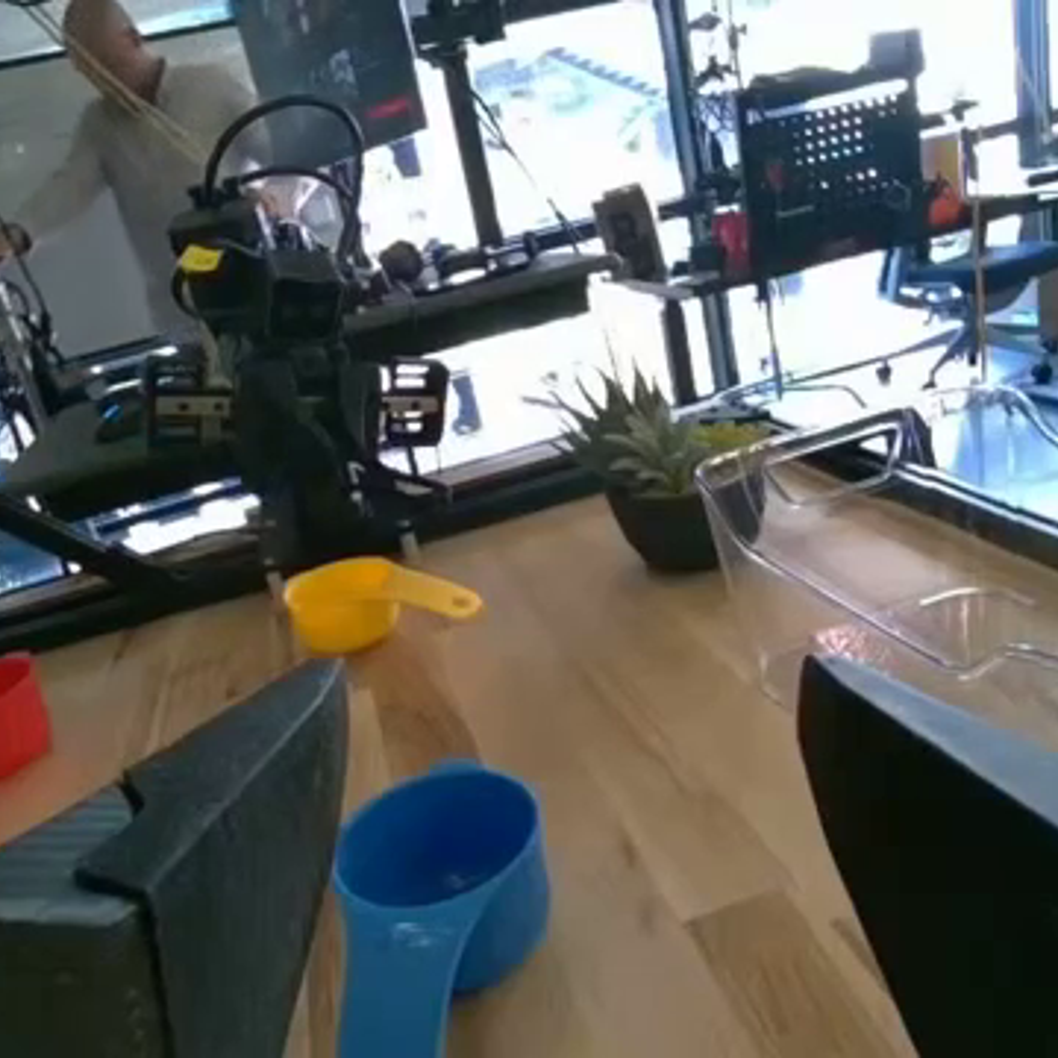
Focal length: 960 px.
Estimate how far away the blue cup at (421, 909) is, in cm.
33.1
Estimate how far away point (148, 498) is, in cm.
110.8
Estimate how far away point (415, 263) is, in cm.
140.7
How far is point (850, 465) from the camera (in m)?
0.691
